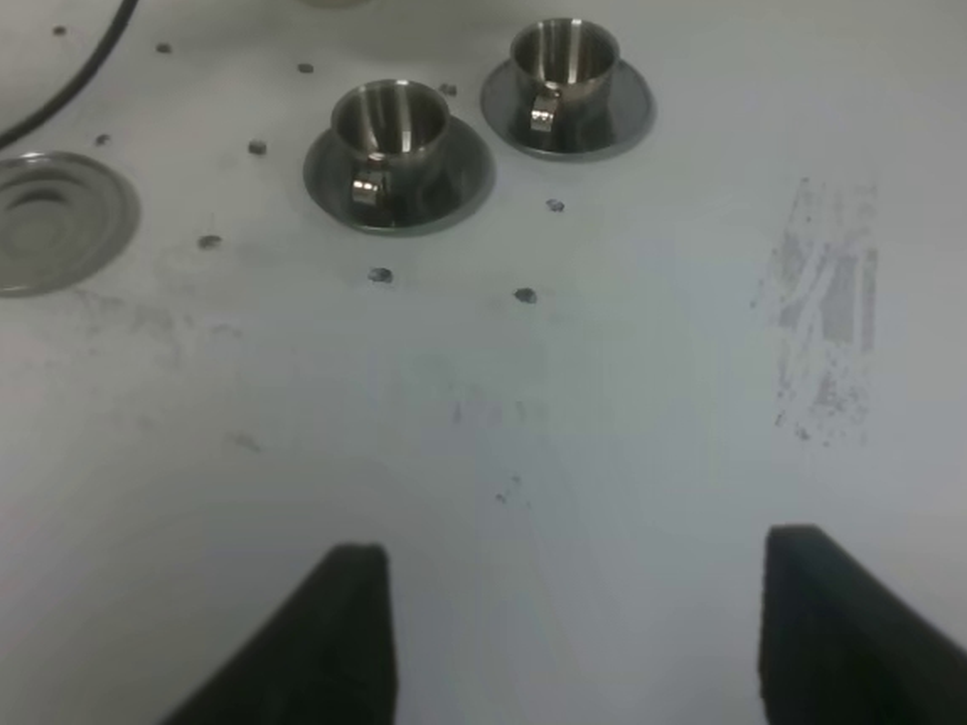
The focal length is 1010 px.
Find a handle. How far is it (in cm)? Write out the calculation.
Pixel: (541, 118)
Endpoints: (539, 130), (550, 89)
Apparent size = √((550 − 539)² + (130 − 89)²) = 42 px
True size ≈ 2.2 cm
Distance from the camera = focal length × true size ÷ apparent size = 1010 × 2.2 ÷ 42 = 52.9 cm
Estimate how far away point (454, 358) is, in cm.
44.9
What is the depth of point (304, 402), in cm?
43.3
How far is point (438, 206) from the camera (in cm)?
50.0
